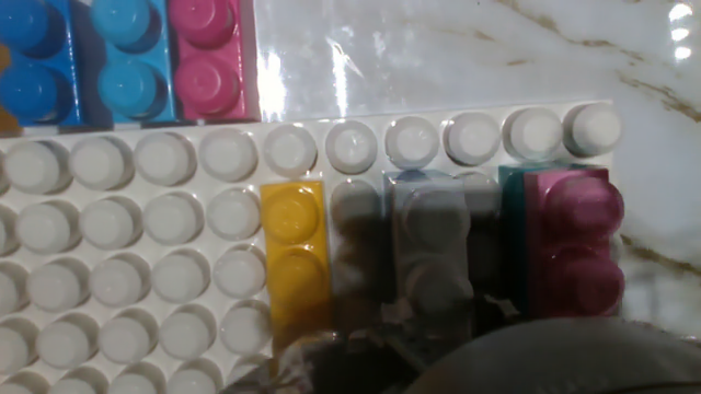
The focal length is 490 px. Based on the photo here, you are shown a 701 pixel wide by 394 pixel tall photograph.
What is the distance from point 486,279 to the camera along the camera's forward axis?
235 millimetres

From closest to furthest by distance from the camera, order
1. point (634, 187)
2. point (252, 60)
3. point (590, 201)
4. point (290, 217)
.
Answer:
point (590, 201)
point (290, 217)
point (252, 60)
point (634, 187)

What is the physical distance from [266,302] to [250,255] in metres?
0.03

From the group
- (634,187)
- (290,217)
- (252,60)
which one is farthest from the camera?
(634,187)

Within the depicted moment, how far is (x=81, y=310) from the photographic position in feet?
0.86

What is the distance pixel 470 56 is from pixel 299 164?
0.393ft

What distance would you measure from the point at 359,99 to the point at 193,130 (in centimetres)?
9.4

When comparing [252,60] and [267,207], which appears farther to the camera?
[252,60]

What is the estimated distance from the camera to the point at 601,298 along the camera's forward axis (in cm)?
19.8

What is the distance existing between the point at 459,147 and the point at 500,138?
0.76 inches

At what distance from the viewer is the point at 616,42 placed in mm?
287

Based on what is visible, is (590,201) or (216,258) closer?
(590,201)

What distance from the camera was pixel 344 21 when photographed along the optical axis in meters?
0.28

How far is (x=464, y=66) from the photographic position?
28.6 cm

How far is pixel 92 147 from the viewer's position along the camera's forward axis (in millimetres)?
242

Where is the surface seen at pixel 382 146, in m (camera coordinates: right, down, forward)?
(0.013, -0.027, 0.251)

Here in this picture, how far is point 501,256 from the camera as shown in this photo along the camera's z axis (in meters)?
0.23

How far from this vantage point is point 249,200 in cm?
25.4

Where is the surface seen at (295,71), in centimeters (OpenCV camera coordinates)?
(-3.6, -7.3, 28.3)

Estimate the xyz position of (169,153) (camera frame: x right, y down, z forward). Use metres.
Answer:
(-0.092, -0.023, 0.242)

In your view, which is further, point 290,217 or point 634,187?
point 634,187

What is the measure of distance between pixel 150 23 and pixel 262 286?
0.454ft

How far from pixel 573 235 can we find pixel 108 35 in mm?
220
